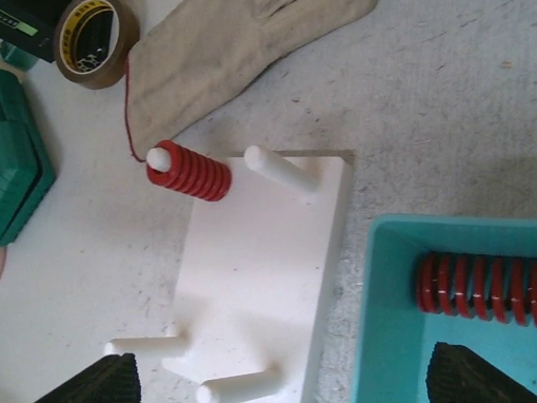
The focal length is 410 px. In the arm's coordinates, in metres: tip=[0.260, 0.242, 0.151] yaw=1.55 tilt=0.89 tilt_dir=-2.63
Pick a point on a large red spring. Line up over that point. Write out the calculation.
Large red spring: pixel (465, 285)
Spot straight below the gripper: (406, 355)
Offset right in the picture ≈ 0.026 m
Offset up in the picture ≈ 0.031 m
Picture right, in the arm's axes = (cos(yaw), sin(yaw)) = (cos(1.55), sin(1.55)) = (0.021, 1.000)
Picture up, in the arm's axes = (-sin(yaw), cos(yaw)) = (-1.000, 0.021)
Move = offset right · picture right + offset up · picture up = 0.026 · (0.021, 1.000) + 0.031 · (-1.000, 0.021) = (-0.030, 0.027) m
Goal = tip + move = (0.260, 0.242) + (-0.030, 0.027) = (0.230, 0.269) m
Distance to move = √((-0.030)² + 0.027²) = 0.040 m
Lined up to begin with (within 0.02 m)? 0.040 ≥ 0.02, so no
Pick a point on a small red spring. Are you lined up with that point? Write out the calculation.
Small red spring: pixel (198, 176)
Spot straight below the gripper: (406, 355)
Offset right in the picture ≈ -0.122 m
Offset up in the picture ≈ 0.109 m
Picture right, in the arm's axes = (cos(yaw), sin(yaw)) = (cos(1.55), sin(1.55)) = (0.021, 1.000)
Picture up, in the arm's axes = (-sin(yaw), cos(yaw)) = (-1.000, 0.021)
Move = offset right · picture right + offset up · picture up = -0.122 · (0.021, 1.000) + 0.109 · (-1.000, 0.021) = (-0.112, -0.120) m
Goal = tip + move = (0.260, 0.242) + (-0.112, -0.120) = (0.148, 0.122) m
Distance to move = √((-0.112)² + (-0.120)²) = 0.164 m
Lined up (within 0.02 m)? 0.164 ≥ 0.02, so no
